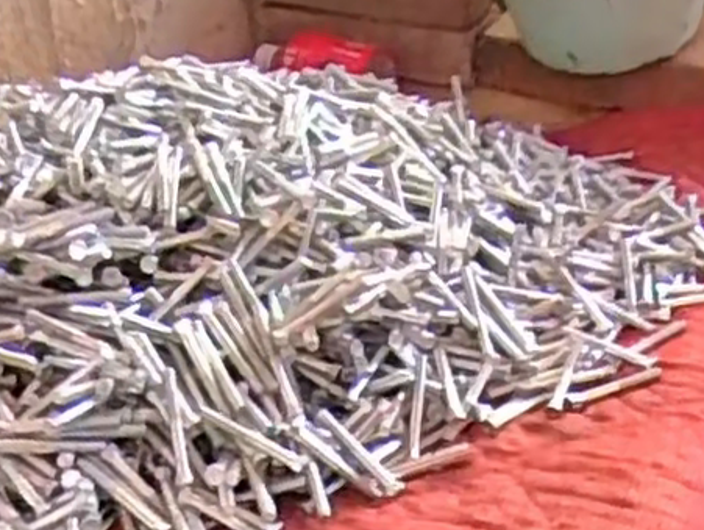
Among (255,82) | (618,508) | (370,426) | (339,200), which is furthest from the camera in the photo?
(255,82)

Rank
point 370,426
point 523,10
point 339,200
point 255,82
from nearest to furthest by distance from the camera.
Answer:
point 370,426 → point 339,200 → point 255,82 → point 523,10

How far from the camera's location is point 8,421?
1.659 feet

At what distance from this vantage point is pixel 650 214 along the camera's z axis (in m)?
0.714

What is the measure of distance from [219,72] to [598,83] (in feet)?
1.203

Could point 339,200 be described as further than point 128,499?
Yes

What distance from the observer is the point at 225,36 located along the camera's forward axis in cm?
99.1

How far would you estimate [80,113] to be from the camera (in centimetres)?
62.9

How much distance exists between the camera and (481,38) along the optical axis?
3.147ft

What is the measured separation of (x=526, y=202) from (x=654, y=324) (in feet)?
0.404

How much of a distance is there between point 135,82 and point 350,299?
0.240 metres

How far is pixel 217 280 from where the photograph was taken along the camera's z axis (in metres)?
0.566

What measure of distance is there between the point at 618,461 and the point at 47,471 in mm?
280

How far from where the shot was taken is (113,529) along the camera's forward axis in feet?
1.646

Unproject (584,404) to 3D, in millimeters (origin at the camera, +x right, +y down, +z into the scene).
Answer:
(127, 76, 563)

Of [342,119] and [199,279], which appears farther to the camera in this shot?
[342,119]

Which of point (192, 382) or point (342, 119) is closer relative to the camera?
point (192, 382)

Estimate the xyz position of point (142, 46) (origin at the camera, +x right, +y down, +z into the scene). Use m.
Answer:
(-0.182, -0.190, 0.898)

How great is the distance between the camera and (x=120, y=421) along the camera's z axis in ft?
1.677

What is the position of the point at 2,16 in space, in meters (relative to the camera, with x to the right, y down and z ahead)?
(-0.253, -0.180, 0.749)

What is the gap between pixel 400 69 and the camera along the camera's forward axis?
99.6cm

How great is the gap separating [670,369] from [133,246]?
0.306 m

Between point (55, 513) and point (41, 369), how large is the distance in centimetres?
7.6
